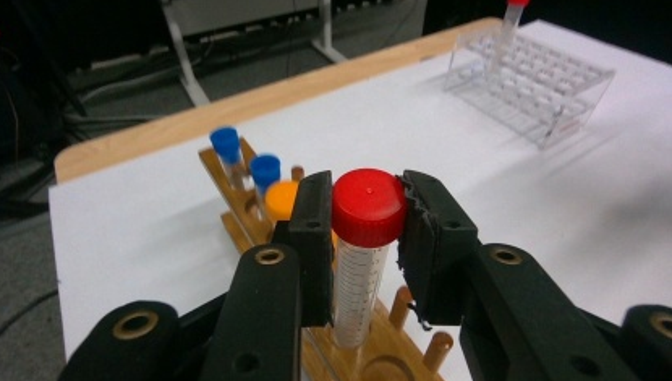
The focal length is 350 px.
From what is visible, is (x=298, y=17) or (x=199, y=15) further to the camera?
(x=298, y=17)

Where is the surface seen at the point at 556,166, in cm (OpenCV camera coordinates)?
(23.3, -2.6, 37.1)

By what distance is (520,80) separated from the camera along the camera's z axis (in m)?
0.38

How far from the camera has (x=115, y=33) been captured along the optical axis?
180.6 centimetres

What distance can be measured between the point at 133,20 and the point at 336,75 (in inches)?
70.70

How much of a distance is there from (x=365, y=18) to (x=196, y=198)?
230.6cm

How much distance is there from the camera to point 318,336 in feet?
0.52

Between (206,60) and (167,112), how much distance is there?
0.49m

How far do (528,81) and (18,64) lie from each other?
5.203ft

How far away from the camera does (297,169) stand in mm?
263

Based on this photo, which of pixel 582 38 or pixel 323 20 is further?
pixel 323 20

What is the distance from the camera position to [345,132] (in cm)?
41.5

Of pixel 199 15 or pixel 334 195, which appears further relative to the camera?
pixel 199 15

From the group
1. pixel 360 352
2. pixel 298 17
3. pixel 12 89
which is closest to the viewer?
pixel 360 352

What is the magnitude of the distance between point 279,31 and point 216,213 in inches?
83.62

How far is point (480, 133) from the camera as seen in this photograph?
1.352 feet

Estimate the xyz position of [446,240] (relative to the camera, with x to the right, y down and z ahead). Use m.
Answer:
(0.022, 0.010, 0.072)

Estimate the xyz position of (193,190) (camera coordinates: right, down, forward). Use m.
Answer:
(-0.141, 0.000, 0.347)

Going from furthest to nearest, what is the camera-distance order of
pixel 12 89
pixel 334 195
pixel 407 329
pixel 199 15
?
pixel 199 15
pixel 12 89
pixel 407 329
pixel 334 195

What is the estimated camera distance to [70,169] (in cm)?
40.0

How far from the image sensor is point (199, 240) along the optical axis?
30.5 centimetres

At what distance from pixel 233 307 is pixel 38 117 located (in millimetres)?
1552

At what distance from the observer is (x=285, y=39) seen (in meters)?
2.09
